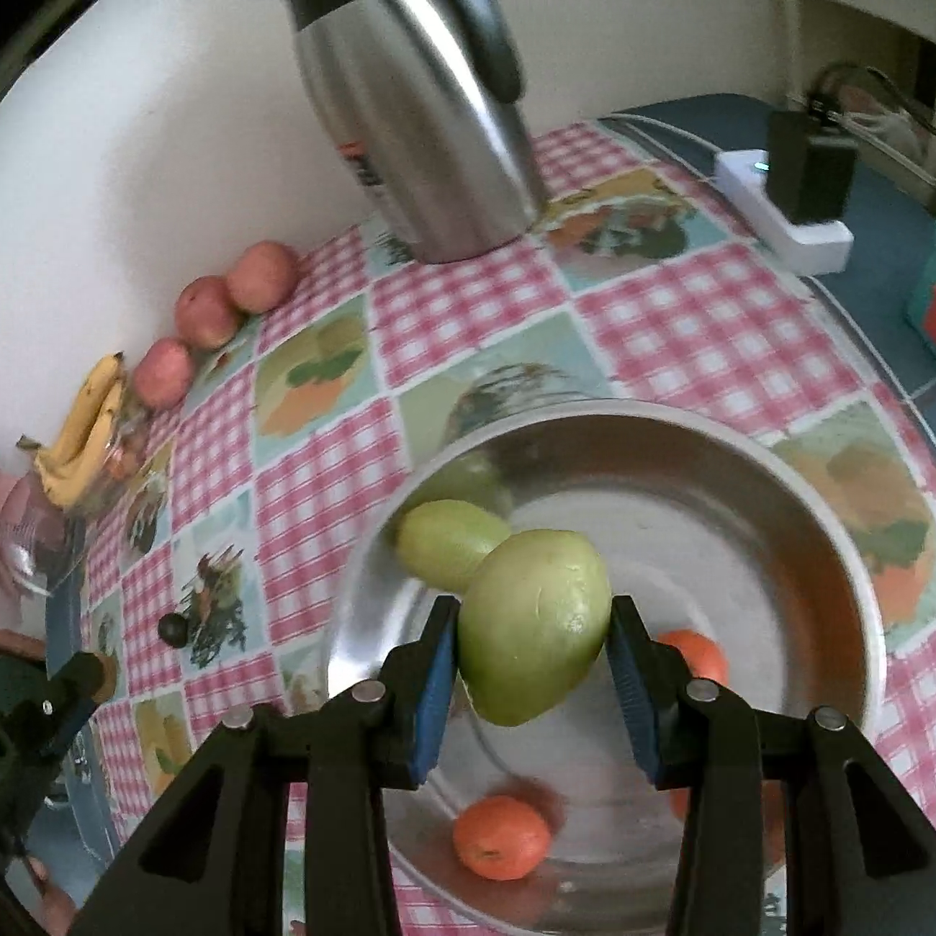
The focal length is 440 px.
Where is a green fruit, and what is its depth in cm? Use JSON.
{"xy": [537, 603], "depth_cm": 10.1}
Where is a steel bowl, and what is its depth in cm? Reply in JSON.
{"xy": [721, 544], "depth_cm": 17.8}
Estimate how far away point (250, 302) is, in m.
0.33
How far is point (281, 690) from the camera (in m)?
0.22
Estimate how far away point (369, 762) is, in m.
0.06
